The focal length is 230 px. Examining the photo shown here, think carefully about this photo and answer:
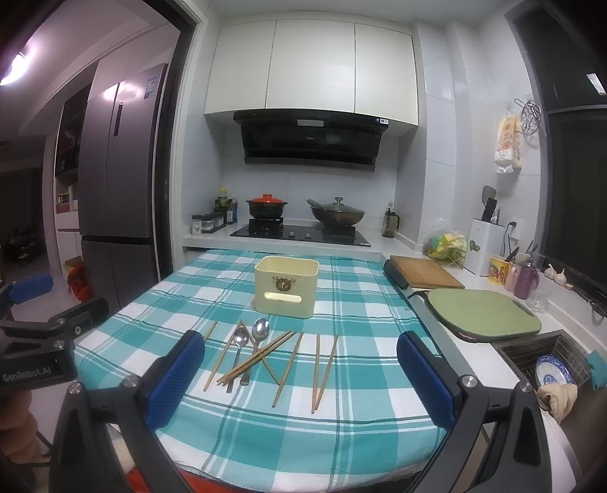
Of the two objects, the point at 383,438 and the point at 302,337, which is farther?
the point at 302,337

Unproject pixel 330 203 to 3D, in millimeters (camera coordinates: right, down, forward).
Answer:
(215, -415, 1591)

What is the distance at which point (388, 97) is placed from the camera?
100.6 cm

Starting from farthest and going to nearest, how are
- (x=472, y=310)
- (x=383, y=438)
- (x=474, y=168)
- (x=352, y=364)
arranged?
1. (x=474, y=168)
2. (x=472, y=310)
3. (x=352, y=364)
4. (x=383, y=438)

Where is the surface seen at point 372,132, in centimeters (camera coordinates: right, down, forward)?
(44.3, -79.0, 121.2)

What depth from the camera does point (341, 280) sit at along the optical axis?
0.868 meters

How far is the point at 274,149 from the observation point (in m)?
1.375

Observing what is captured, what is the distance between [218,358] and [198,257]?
688mm

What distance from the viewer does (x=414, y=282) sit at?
2.212 feet

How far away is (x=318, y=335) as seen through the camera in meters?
0.534

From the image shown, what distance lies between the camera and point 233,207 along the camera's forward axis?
1.559 metres

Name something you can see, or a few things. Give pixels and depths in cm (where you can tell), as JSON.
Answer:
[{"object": "green board", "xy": [485, 312], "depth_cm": 48.6}, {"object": "teal checked tablecloth", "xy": [235, 428], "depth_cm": 27.2}, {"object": "cream rectangular holder", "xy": [286, 286], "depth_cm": 57.6}, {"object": "wooden cutting board", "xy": [424, 276], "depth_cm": 72.3}, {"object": "blue-patterned plate", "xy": [552, 373]}]

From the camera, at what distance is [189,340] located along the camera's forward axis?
0.325 ft

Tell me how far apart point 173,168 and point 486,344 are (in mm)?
1351

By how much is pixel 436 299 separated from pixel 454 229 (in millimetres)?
692

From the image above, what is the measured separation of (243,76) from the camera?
101.7 cm

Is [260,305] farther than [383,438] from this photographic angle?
Yes

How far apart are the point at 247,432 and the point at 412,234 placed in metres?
1.246
